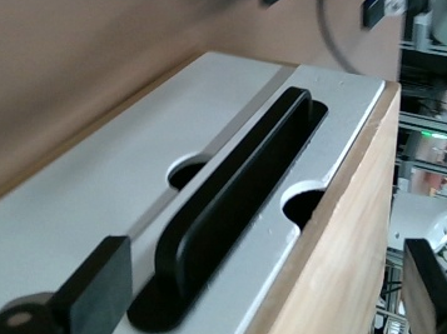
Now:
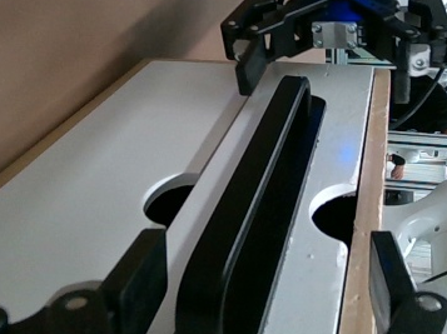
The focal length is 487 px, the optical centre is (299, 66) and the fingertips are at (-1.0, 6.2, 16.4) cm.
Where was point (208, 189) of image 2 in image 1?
[210, 170]
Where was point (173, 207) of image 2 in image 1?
[187, 179]
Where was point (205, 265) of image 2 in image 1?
[178, 229]
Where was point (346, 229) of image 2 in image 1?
[304, 216]
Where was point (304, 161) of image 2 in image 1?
[291, 157]
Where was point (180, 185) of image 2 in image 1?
[198, 162]
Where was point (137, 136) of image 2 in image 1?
[175, 119]
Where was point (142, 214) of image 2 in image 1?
[165, 182]
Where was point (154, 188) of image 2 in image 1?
[176, 163]
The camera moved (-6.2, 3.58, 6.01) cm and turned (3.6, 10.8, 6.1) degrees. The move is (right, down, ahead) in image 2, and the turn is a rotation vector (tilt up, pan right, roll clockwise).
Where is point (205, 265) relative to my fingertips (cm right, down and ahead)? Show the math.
Same point in image 1: (178, 229)
Lens distortion: small
Without the rotation = (178, 229) rotated by (-3.6, -10.8, -6.1) degrees = (92, 294)
Parallax in x = 92 - 205 = -113 px
Pixels from centre = 92 - 299 = -207 px
Depth = (focal length * move right - pixels from centre * move ahead) / parallax = (487 * (-6.2) - (-207) * 6.01) / (-113) = (-3019.4 - (-1244.07)) / (-113) = -1775.33 / (-113) = 15.7 cm
Right of the camera = (x - centre x) * depth / focal length = (205 - 299) * 15.7 / 487 = -3.0 cm
Down from the camera = (y - centre y) * depth / focal length = (265 - 66) * 15.7 / 487 = 6.4 cm
Offset = (right, down, depth) - fingertips = (-3.0, 6.4, 15.7) - (-1.0, 6.2, 16.4) = (-2.0, 0.2, -0.7) cm
Between the fingers? maybe
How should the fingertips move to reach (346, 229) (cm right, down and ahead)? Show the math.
Same point in image 1: (304, 216)
Lens distortion: small
Without the rotation = (304, 216) rotated by (-3.6, -10.8, -6.1) degrees = (229, 256)
Parallax in x = 229 - 346 = -117 px
Pixels from centre = 229 - 299 = -70 px
Depth = (focal length * move right - pixels from centre * move ahead) / parallax = (487 * (-6.2) - (-70) * 6.01) / (-117) = (-3019.4 - (-420.7)) / (-117) = -2598.7 / (-117) = 22.2 cm
Right of the camera = (x - centre x) * depth / focal length = (346 - 299) * 22.2 / 487 = 2.1 cm
Down from the camera = (y - centre y) * depth / focal length = (229 - 66) * 22.2 / 487 = 7.4 cm
Offset = (right, down, depth) - fingertips = (2.1, 7.4, 22.2) - (-1.0, 6.2, 16.4) = (3.1, 1.2, 5.8) cm
Between the fingers? no
